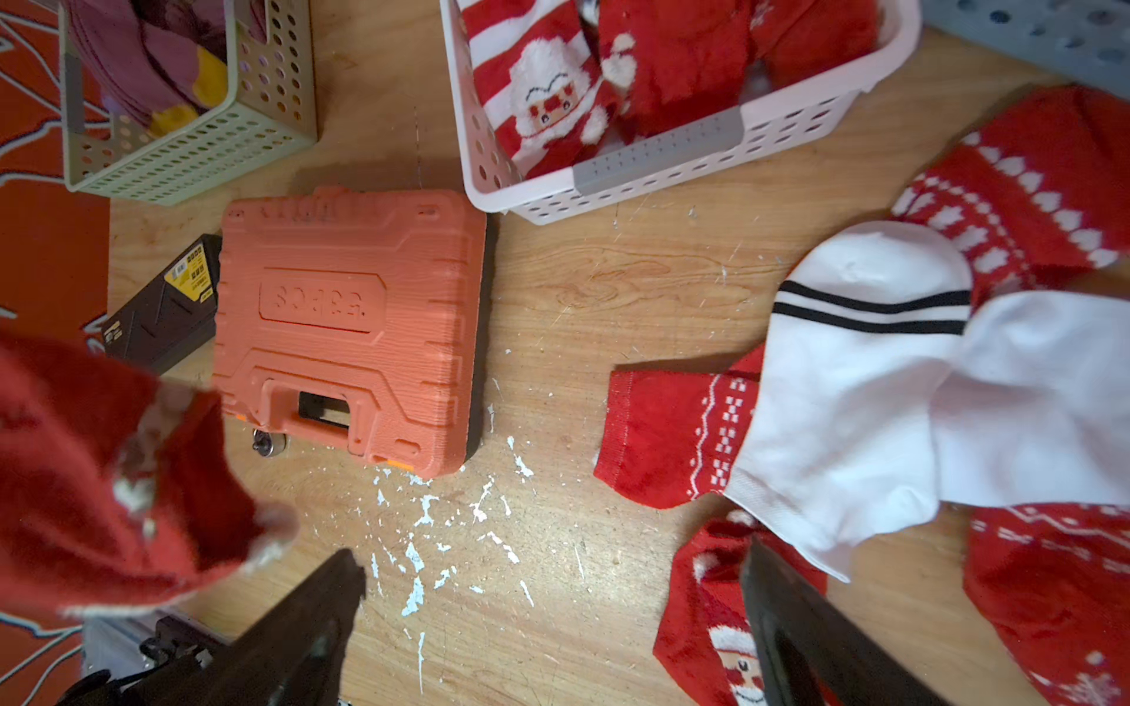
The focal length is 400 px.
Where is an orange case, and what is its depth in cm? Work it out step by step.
Location: (347, 316)
Edge pixels: (336, 446), (357, 193)
Apparent span = √((357 − 336)² + (446 − 193)²) = 254 px
Physical span ≈ 18.9 cm
Depth = focal length × physical span / apparent span = 400 × 18.9 / 254 = 29.8 cm
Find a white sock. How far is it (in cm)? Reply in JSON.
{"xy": [857, 397], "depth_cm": 19.8}
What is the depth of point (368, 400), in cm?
29.1
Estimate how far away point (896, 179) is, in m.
0.22
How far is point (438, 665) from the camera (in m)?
0.33
